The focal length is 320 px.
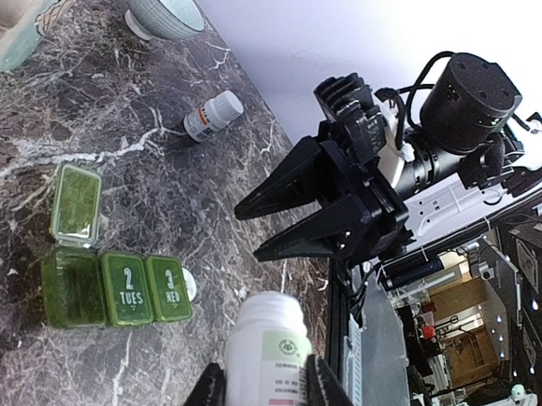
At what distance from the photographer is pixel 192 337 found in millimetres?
209

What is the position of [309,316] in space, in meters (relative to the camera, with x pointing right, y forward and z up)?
(0.050, 0.387, -0.144)

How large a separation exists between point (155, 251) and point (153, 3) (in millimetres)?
239

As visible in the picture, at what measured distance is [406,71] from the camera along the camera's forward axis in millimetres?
631

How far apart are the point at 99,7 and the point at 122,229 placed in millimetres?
250

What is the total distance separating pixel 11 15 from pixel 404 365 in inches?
38.14

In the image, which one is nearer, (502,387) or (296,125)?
(296,125)

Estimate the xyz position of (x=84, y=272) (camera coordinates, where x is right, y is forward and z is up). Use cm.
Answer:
(-9.2, 13.8, -3.4)

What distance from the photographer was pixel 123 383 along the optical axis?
145mm

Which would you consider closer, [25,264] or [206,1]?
[25,264]

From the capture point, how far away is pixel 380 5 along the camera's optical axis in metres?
0.57

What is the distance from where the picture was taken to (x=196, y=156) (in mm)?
322

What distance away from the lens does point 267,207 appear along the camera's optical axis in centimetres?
24.6

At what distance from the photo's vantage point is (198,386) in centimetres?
7.5

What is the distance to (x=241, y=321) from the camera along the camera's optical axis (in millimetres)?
97

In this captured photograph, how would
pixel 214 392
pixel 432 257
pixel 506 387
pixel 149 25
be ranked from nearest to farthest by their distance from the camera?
pixel 214 392 < pixel 149 25 < pixel 432 257 < pixel 506 387

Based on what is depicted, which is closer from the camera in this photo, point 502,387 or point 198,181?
point 198,181

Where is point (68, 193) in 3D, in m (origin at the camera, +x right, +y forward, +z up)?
(-0.102, 0.140, 0.005)

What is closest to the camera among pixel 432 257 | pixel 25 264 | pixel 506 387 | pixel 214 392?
pixel 214 392

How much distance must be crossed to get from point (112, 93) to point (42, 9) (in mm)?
122

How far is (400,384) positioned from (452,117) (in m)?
0.70

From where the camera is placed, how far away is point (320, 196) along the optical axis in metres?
0.27

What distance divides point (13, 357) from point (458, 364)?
17.760 ft
